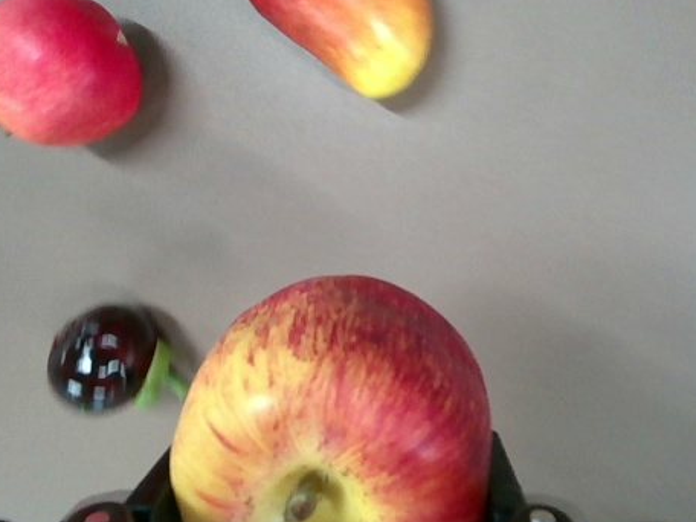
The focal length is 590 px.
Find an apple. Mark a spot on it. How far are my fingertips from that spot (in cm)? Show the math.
Where the fingertips would meet: at (338, 474), depth ≈ 16.4 cm
Apple: at (335, 434), depth ≈ 11.5 cm
Ahead = object depth - fingertip depth = 11.5 - 16.4 = -4.9 cm
Right of the fingertips ≈ 0.2 cm
Down from the fingertips ≈ -2.7 cm
Total distance = √(ahead² + right² + down²) = √((-4.9)² + 0.2² + (-2.7)²) = 5.6 cm
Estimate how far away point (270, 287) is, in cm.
33.6
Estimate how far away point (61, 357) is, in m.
0.318
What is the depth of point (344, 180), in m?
0.318
